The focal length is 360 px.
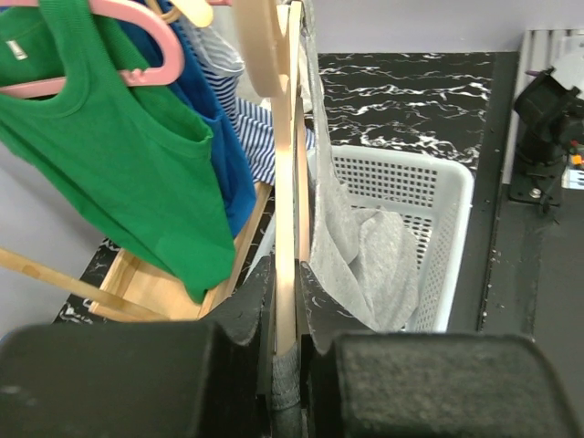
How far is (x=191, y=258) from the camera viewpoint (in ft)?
1.883

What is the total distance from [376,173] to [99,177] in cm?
41.9

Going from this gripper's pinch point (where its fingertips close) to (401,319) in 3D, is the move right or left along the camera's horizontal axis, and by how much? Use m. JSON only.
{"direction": "right", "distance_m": 0.158}

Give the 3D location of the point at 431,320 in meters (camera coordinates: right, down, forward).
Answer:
(0.169, 0.121, 0.435)

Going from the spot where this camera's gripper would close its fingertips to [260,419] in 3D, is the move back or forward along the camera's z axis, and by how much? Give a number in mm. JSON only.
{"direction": "back", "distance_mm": 70}

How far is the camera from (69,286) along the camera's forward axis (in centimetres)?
44.4

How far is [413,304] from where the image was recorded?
0.512 meters

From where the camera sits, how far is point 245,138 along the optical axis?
0.657 m

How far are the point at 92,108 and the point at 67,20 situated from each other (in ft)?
0.342

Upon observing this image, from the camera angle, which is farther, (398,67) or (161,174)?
(398,67)

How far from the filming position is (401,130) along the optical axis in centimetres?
69.1

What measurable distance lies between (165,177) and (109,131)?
0.274ft

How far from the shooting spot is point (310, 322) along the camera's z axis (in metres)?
0.080

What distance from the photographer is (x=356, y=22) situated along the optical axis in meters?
0.817

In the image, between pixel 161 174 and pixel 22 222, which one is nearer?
pixel 161 174

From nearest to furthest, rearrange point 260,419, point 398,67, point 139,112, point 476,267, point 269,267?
1. point 260,419
2. point 269,267
3. point 139,112
4. point 476,267
5. point 398,67

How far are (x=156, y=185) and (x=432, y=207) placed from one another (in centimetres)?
42.3

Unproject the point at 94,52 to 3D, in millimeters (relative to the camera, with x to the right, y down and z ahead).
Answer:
(-182, -155, 321)

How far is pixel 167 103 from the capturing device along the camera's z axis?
0.393 m

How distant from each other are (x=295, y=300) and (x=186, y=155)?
0.355 meters

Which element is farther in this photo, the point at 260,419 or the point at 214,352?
the point at 260,419

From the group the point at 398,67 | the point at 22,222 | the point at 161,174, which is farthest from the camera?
the point at 398,67

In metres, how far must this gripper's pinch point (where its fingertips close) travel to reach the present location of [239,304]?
0.057

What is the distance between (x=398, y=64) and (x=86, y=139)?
0.646m

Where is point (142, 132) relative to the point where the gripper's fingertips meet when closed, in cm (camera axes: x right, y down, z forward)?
(-16.9, -12.1, 25.2)

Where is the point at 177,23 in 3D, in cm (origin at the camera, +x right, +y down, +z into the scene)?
(-13.1, -22.5, 39.8)

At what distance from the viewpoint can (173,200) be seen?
0.508m
